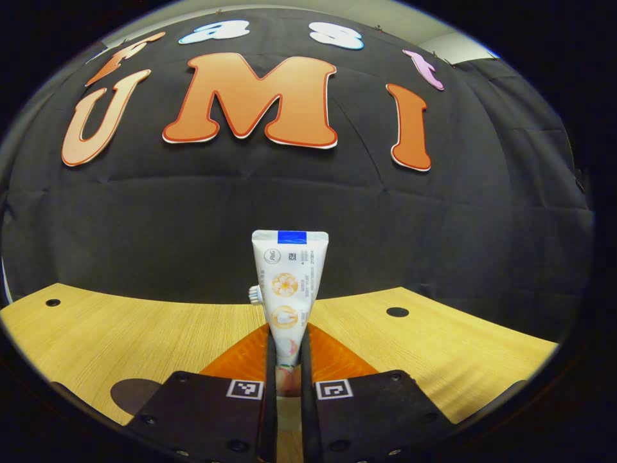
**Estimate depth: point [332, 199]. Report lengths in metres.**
Roughly 0.480 metres from the viewpoint.

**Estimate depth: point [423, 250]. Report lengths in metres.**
Roughly 0.626 metres from the viewpoint.

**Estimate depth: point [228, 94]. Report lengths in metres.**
Roughly 0.336 metres from the viewpoint.

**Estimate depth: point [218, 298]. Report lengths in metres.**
Roughly 0.448 metres from the viewpoint.

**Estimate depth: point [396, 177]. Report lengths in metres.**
Roughly 0.526 metres from the viewpoint.

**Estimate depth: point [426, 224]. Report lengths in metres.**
Roughly 0.604 metres from the viewpoint.

